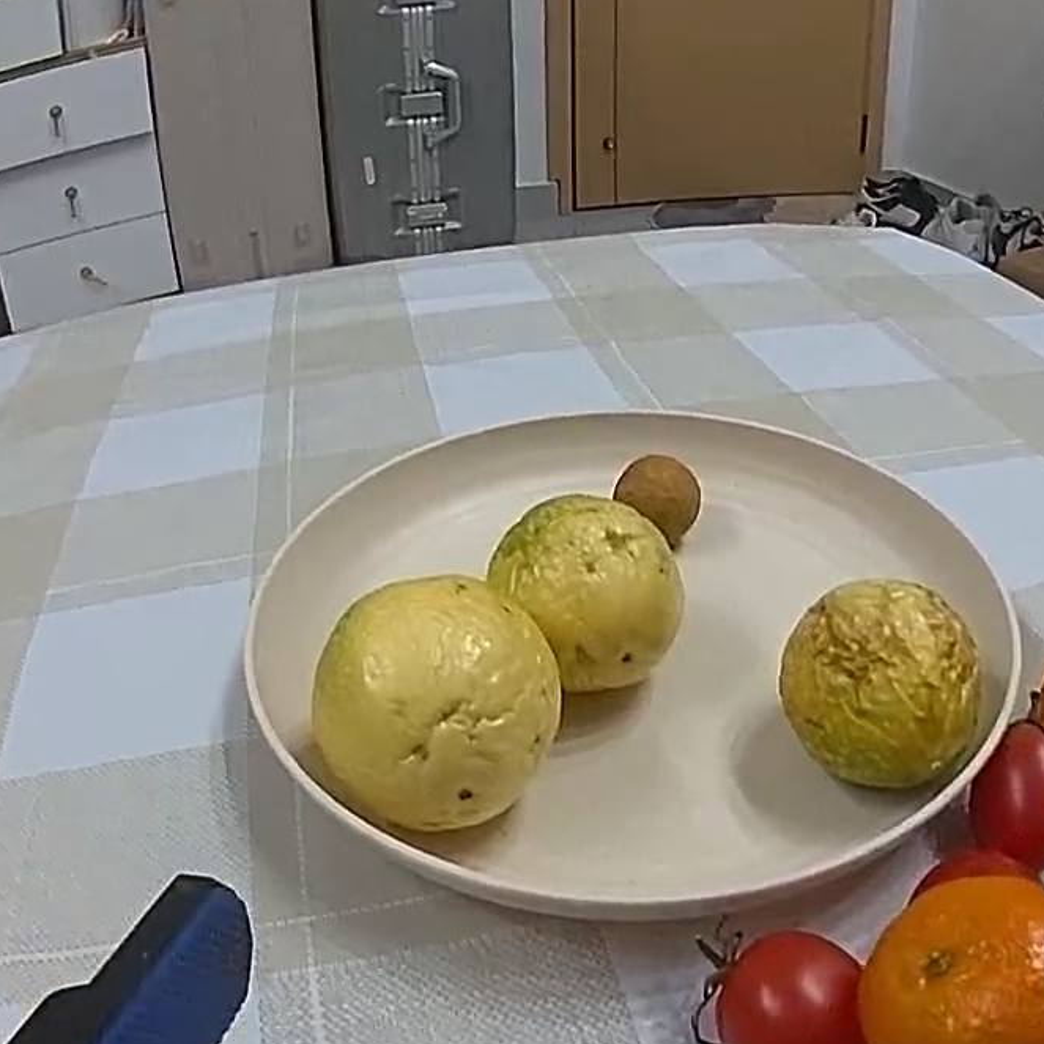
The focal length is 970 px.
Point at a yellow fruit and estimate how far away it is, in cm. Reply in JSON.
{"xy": [435, 701], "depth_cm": 20.6}
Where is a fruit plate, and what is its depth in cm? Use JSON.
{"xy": [679, 800], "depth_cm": 24.7}
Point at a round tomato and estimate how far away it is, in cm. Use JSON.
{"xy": [784, 992], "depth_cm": 17.9}
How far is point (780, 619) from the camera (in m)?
0.304
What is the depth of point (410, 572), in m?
0.316
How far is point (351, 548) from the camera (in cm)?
31.1
